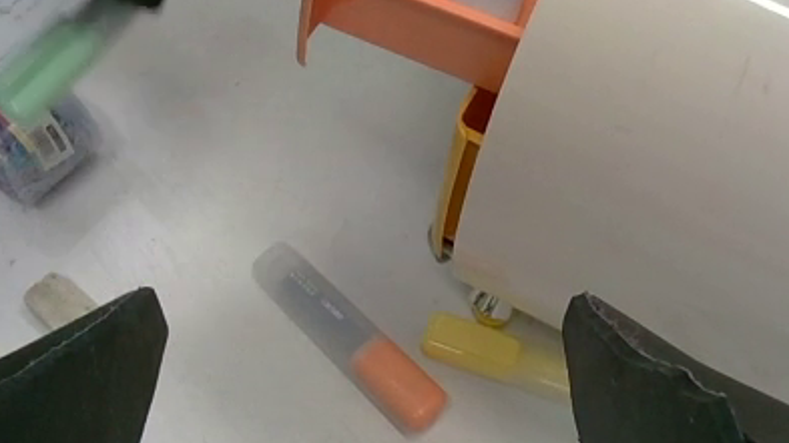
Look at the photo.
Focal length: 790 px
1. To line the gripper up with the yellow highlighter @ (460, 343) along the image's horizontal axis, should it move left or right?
Right
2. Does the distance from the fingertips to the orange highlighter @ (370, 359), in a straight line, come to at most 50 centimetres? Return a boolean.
True
